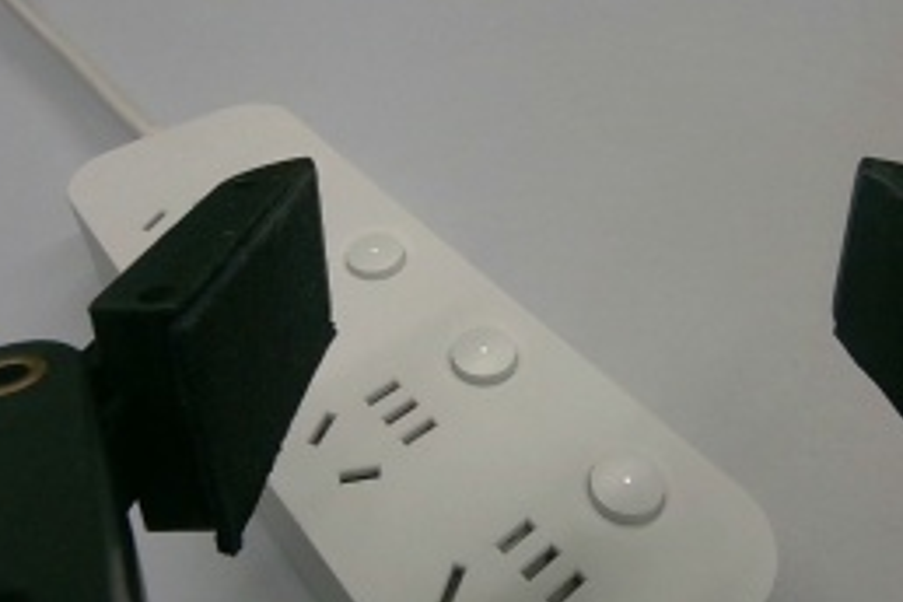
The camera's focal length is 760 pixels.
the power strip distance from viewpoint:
5.5 inches
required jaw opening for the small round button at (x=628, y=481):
0.6 inches
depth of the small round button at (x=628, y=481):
5.8 inches
